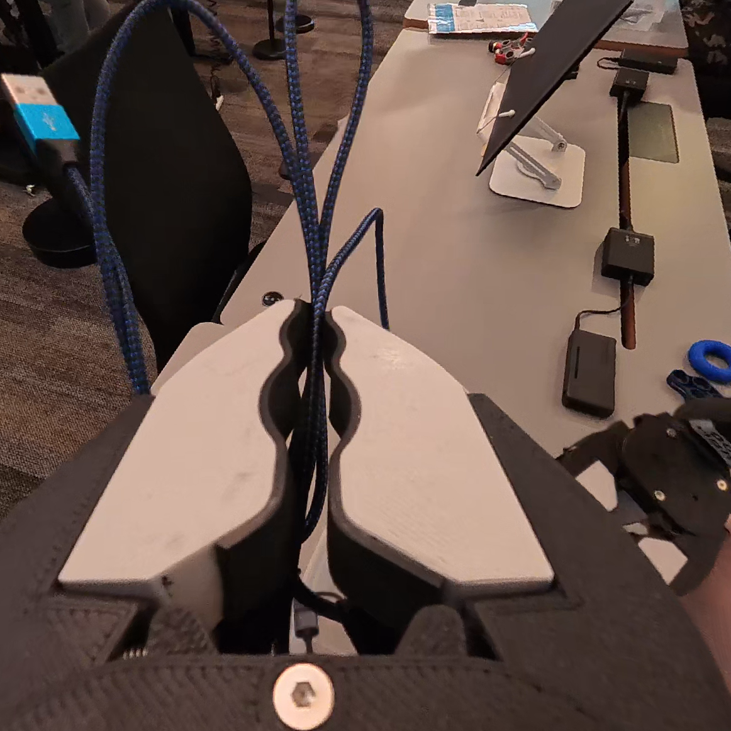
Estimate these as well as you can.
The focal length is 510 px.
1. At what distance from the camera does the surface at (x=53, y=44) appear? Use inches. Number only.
72
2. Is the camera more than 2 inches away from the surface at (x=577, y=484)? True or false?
true
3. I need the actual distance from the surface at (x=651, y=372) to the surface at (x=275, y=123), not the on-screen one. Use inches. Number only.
29
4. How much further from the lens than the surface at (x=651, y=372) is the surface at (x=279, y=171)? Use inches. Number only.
55
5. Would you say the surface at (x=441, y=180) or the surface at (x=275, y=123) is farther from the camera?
surface at (x=441, y=180)
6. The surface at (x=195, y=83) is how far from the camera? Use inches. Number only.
35
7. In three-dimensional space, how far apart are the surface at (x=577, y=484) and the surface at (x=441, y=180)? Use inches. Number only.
39
